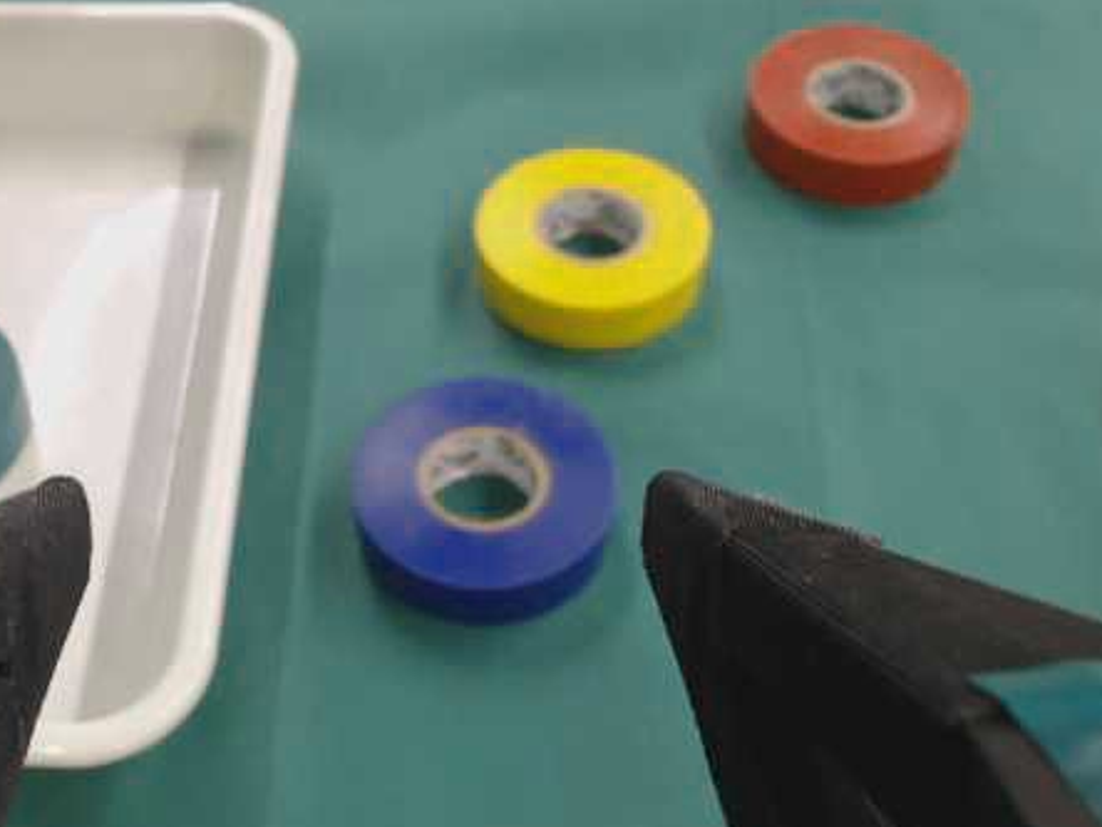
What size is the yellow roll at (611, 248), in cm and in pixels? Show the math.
Real span ≈ 7.2 cm
Edges: (480, 248), (708, 248)
Apparent span = 708 - 480 = 228 px
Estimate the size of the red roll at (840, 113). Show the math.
Real span ≈ 7.3 cm
Edges: (747, 107), (967, 123)
Apparent span = sqrt((967 - 747)^2 + (123 - 107)^2) = 221 px
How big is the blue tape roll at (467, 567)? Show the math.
Real span ≈ 7.2 cm
Edges: (353, 501), (614, 501)
Apparent span = 614 - 353 = 261 px
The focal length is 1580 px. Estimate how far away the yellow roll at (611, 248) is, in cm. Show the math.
Distance from the camera = focal length * real span / apparent span = 1580 * 7.2 / 228 = 49.9 cm
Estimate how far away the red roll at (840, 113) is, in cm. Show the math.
Distance from the camera = focal length * real span / apparent span = 1580 * 7.3 / 221 = 52.2 cm
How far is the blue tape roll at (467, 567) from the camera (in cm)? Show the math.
Distance from the camera = focal length * real span / apparent span = 1580 * 7.2 / 261 = 43.6 cm
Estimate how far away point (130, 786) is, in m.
0.410
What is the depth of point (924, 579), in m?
0.123
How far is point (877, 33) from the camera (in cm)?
56.7
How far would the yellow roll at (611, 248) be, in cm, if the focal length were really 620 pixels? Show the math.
Distance from the camera = focal length * real span / apparent span = 620 * 7.2 / 228 = 19.6 cm
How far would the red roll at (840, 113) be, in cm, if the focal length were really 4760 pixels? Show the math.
Distance from the camera = focal length * real span / apparent span = 4760 * 7.3 / 221 = 157.2 cm
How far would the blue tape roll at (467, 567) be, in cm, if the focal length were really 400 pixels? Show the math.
Distance from the camera = focal length * real span / apparent span = 400 * 7.2 / 261 = 11.0 cm
